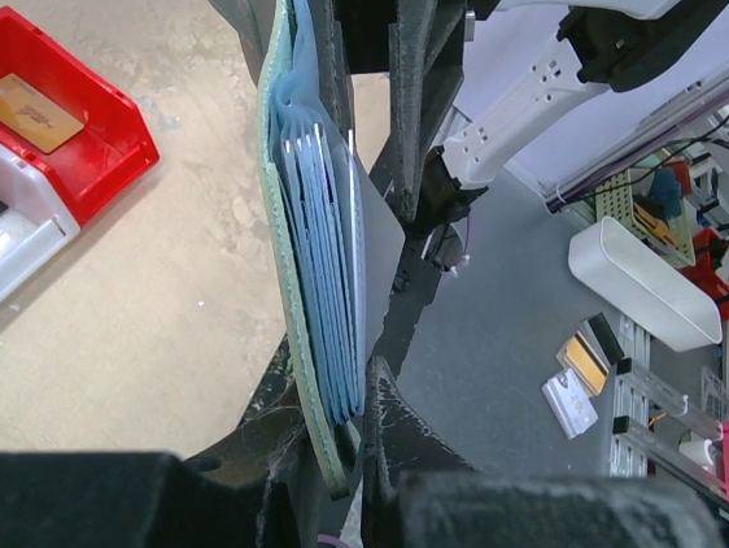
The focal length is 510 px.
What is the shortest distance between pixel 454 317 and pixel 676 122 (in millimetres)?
463

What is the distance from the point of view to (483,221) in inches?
32.83

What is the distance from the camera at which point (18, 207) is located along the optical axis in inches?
18.95

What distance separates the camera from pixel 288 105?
10.0 centimetres

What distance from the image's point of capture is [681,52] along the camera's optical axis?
0.417m

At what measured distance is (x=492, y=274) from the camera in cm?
79.4

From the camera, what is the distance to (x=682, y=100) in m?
0.752

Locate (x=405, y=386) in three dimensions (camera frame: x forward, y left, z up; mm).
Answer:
(630, -52, -141)

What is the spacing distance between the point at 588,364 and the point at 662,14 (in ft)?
1.825

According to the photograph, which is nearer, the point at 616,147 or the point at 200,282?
the point at 200,282

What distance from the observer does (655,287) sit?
35.79 inches

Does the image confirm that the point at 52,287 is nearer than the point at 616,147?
Yes

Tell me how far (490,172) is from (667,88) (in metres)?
0.394

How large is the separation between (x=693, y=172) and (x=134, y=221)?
117.1cm

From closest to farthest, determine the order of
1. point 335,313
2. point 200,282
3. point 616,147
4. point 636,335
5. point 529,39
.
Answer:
1. point 335,313
2. point 200,282
3. point 529,39
4. point 616,147
5. point 636,335

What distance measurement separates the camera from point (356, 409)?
0.091 m

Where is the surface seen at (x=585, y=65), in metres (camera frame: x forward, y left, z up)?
(0.452, -0.200, 0.188)

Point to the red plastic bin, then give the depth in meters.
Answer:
(113, 164), 0.512 meters

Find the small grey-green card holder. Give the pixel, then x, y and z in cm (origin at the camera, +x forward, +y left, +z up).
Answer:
(296, 294), at (8.3, 1.1, -0.3)

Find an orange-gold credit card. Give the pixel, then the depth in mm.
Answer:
(27, 109), 531 mm
